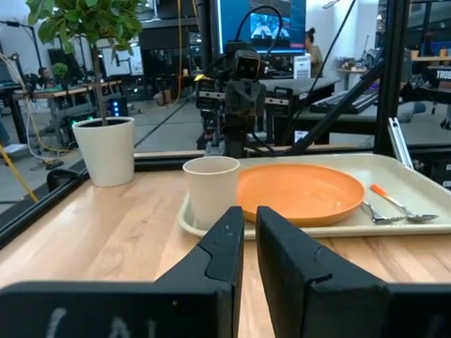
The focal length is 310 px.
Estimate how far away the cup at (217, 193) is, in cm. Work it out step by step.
Physical span ≈ 6.7 cm
Edges: (189, 193), (236, 193)
Span in pixels = 236 − 189 = 47 px
Depth = focal length × physical span ÷ span in pixels = 310 × 6.7 ÷ 47 = 44.2 cm
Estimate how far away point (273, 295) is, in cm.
8.4
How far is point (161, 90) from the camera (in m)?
5.234
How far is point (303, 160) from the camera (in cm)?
72.8
